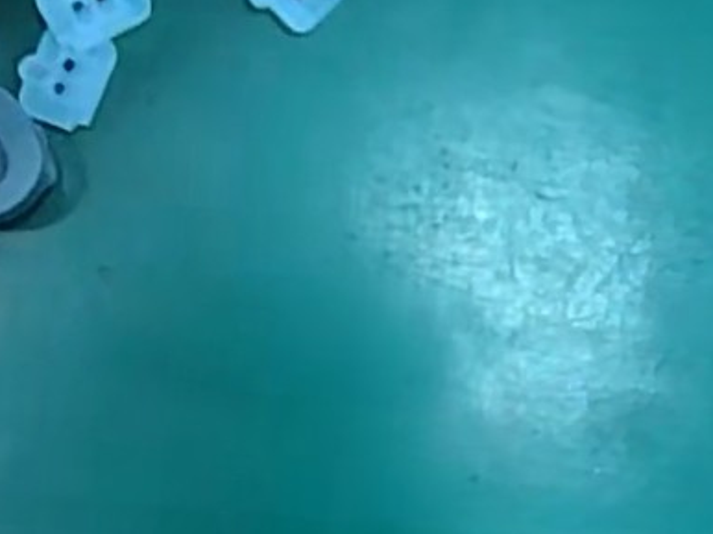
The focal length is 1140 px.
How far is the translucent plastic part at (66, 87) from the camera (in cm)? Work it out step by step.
Edge pixels: (50, 32), (50, 126)
Actual size ~ 2.0 cm
Size in pixels = 126 - 32 = 94 px
Depth = focal length * actual size / size in pixels = 1140 * 2.0 / 94 = 24.3 cm
